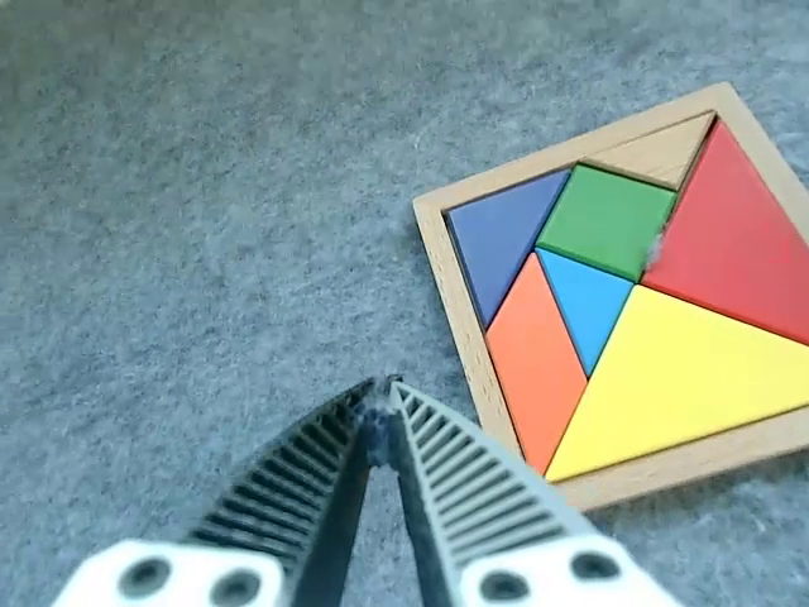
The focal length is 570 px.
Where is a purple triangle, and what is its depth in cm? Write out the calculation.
Pixel: (502, 233)
Edges: (458, 207), (531, 250)
Size in the image = √((531 - 458)² + (250 - 207)²) = 85 px
Physical size ≈ 3.2 cm
Distance from the camera = focal length · physical size / size in the image = 570 · 3.2 / 85 = 21.5 cm
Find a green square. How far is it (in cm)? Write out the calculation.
Pixel: (607, 219)
Edges: (557, 202), (654, 237)
Size in the image = √((654 - 557)² + (237 - 202)²) = 103 px
Physical size ≈ 3.4 cm
Distance from the camera = focal length · physical size / size in the image = 570 · 3.4 / 103 = 18.8 cm
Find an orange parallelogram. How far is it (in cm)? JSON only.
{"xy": [534, 361], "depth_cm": 18.3}
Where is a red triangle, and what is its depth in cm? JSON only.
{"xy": [733, 233], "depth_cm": 18.4}
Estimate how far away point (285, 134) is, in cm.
25.6
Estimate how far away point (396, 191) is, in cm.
23.1
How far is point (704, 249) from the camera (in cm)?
18.4
